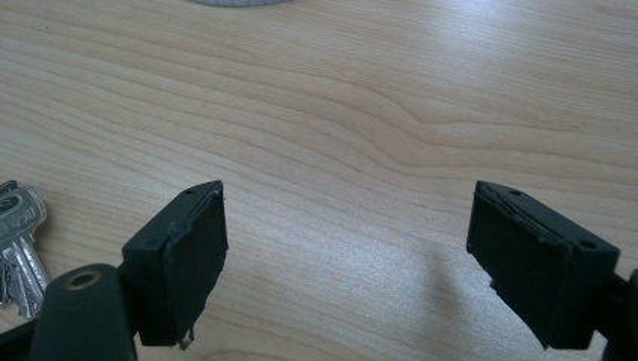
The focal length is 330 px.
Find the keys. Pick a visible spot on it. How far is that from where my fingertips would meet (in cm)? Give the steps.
Where the fingertips would meet: at (344, 205), depth ~ 11.2 cm
Keys: at (17, 244), depth ~ 12.2 cm
Forward = object depth - fingertip depth = 12.2 - 11.2 = 1.0 cm
Right of the fingertips ~ -12.2 cm
Down from the fingertips ~ 1.5 cm
Total distance = sqrt(forward**2 + right**2 + down**2) = sqrt(1.0**2 + (-12.2)**2 + 1.5**2) = 12.3 cm
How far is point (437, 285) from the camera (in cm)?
11.4
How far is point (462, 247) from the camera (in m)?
0.121
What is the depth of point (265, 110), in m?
0.157
